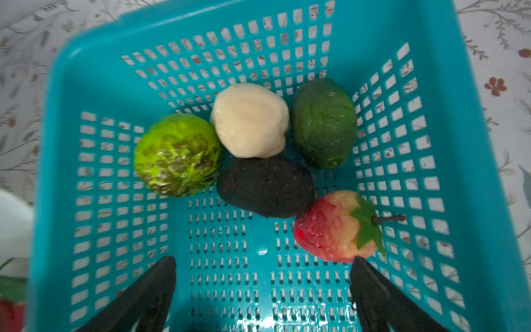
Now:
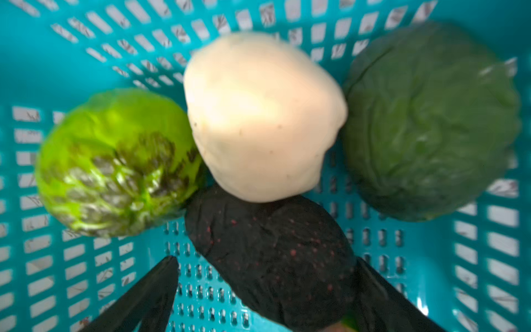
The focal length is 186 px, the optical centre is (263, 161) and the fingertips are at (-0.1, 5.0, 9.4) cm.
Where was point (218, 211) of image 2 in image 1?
[236, 168]
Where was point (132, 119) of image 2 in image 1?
[190, 127]
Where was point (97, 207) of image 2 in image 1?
[167, 171]
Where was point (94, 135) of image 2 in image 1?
[173, 133]
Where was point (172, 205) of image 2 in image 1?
[203, 176]
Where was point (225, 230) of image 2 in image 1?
[241, 175]
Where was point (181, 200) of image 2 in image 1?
[208, 174]
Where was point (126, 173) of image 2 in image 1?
[186, 152]
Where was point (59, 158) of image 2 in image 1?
[155, 143]
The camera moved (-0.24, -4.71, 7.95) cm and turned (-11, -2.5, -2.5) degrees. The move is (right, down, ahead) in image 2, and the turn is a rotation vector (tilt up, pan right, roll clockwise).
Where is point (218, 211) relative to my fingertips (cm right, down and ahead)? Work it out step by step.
Match in image 1: (236, 168)
Lens distortion: small
Corrected for the turn = (236, 168) rotated by (11, 2.5, 2.5) degrees = (244, 131)
Shift in y = 131 - 211 = -80 px
Pixels from centre = 131 - 161 = -30 px
Depth = (focal length * move down - pixels from centre * move ahead) / shift = (186 * (-4.71) - (-30) * 7.95) / (-80) = (-876.06 - (-238.5)) / (-80) = -637.56 / (-80) = 8.0 cm
Right of the camera = (x - centre x) * depth / focal length = (218 - 263) * 8.0 / 186 = -1.9 cm
Down from the camera = (y - centre y) * depth / focal length = (211 - 161) * 8.0 / 186 = 2.2 cm
From the fingertips = (right, down, depth) - fingertips = (-1.9, 2.2, 8.0) - (-0.1, 5.0, 9.4) = (-1.8, -2.8, -1.4) cm
If I closed now, would that point be between the fingertips? no
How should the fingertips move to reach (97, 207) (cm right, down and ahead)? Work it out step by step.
Match in image 1: (167, 171)
Lens distortion: small
Corrected for the turn = (167, 171) rotated by (11, 2.5, 2.5) degrees = (177, 131)
Shift in x = 177 - 97 = 80 px
Pixels from centre = 177 - 263 = -86 px
Depth = (focal length * move right - pixels from centre * move ahead) / shift = (186 * (-0.24) - (-86) * 7.95) / 80 = (-44.64 - (-683.7)) / 80 = 639.06 / 80 = 8.0 cm
Right of the camera = (x - centre x) * depth / focal length = (97 - 263) * 8.0 / 186 = -7.1 cm
Down from the camera = (y - centre y) * depth / focal length = (207 - 161) * 8.0 / 186 = 2.0 cm
From the fingertips = (right, down, depth) - fingertips = (-7.1, 2.0, 8.0) - (-0.1, 5.0, 9.4) = (-7.0, -3.0, -1.4) cm
If I closed now, would that point be between the fingertips? no
